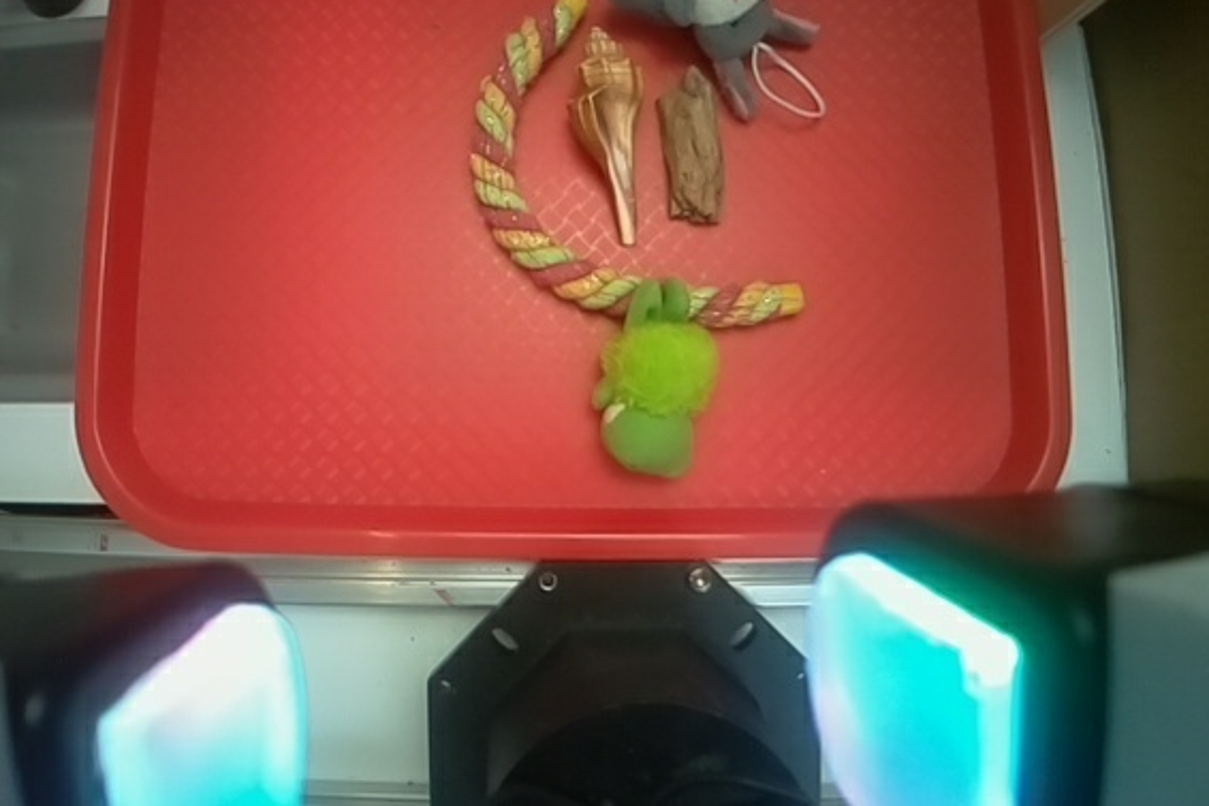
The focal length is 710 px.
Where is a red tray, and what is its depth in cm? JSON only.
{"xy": [300, 415], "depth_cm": 29.5}
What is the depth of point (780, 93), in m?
0.307
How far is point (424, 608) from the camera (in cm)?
29.8
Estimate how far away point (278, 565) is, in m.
0.297
